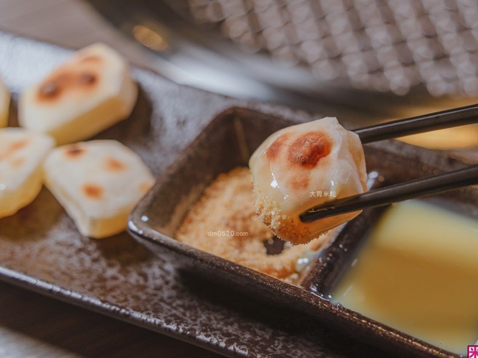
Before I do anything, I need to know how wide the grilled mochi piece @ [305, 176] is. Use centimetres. 2.8 centimetres
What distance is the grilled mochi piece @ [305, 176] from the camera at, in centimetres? 19.8 centimetres
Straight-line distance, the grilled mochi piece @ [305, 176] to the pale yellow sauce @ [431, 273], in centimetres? 5.1 centimetres
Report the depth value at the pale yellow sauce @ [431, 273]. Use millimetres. 226 millimetres
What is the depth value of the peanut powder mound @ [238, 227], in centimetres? 24.3 centimetres
